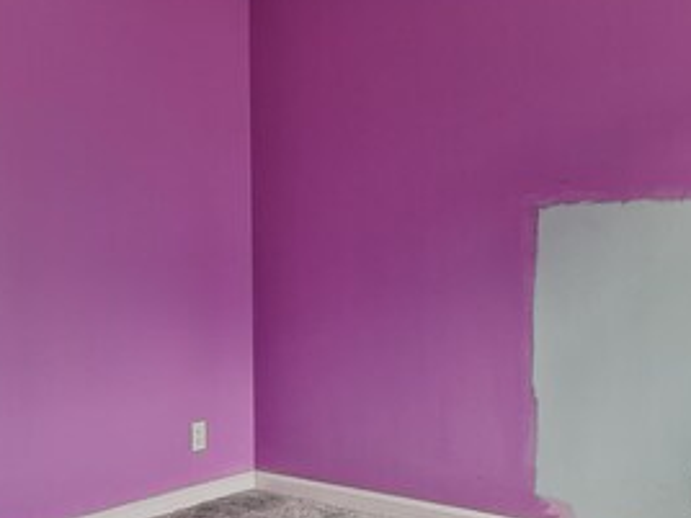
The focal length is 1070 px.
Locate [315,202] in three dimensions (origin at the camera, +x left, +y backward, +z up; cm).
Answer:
(12, -452, 24)

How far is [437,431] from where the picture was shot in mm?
4171

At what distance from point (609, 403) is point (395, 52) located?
1.59 metres

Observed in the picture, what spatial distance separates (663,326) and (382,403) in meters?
1.24

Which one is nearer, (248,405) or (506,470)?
(506,470)

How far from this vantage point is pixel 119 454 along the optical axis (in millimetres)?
4211

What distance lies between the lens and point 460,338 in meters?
4.10

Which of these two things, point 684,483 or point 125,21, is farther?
point 125,21

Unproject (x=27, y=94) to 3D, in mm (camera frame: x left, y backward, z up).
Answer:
(1125, -3869, 585)

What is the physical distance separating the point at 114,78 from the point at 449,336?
1.62 m

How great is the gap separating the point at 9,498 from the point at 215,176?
1545 millimetres

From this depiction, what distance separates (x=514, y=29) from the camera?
153 inches

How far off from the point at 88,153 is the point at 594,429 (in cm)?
212

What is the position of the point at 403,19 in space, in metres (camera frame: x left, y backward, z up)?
(-0.23, -4.20, 0.94)

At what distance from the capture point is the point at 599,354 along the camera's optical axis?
373 centimetres

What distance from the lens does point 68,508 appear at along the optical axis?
4031mm

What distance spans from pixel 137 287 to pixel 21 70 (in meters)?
0.94

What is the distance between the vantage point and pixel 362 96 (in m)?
4.35

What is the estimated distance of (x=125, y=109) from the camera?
13.8ft

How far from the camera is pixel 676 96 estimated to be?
3.52 meters
